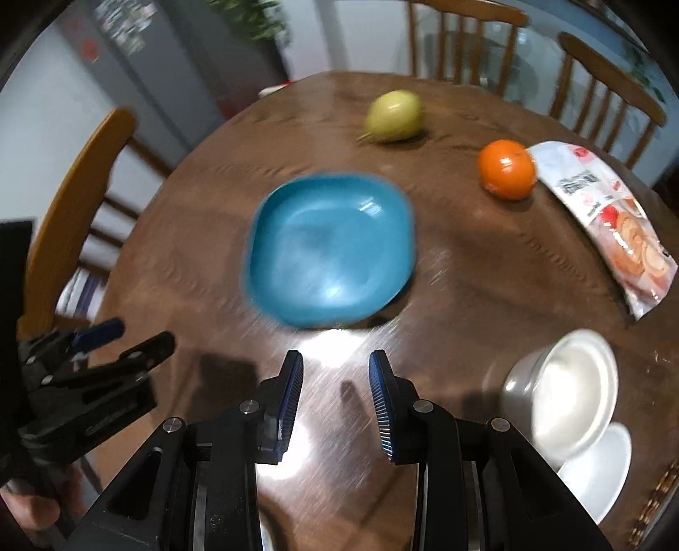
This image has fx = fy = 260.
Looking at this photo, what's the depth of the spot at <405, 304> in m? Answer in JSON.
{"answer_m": 0.201}
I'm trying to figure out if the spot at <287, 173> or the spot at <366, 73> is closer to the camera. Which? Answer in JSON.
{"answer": "spot at <287, 173>"}
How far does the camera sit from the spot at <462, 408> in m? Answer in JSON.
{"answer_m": 0.168}
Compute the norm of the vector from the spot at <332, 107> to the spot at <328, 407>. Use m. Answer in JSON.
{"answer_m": 0.363}
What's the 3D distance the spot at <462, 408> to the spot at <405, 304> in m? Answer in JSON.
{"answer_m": 0.095}
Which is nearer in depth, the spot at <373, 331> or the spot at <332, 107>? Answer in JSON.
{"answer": "spot at <373, 331>"}
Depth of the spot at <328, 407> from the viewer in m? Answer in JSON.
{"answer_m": 0.186}
